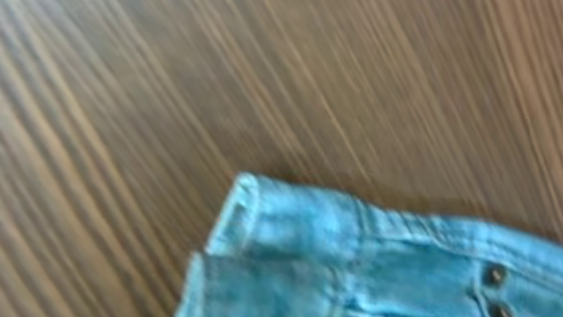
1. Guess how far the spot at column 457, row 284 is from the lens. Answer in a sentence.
The spot at column 457, row 284 sits 190 mm from the camera.
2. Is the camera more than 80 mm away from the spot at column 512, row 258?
Yes.
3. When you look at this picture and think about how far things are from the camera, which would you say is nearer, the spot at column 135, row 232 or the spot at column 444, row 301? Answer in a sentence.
In this photo, of the spot at column 135, row 232 and the spot at column 444, row 301, the one closer to the camera is the spot at column 135, row 232.
